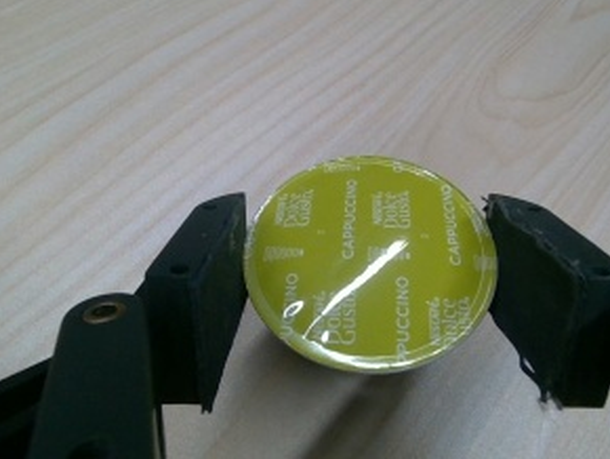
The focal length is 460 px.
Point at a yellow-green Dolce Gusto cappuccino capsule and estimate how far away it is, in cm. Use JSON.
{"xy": [371, 253], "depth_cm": 8.2}
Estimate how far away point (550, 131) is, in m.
0.170
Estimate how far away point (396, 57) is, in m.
0.183
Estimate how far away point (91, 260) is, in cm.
12.7
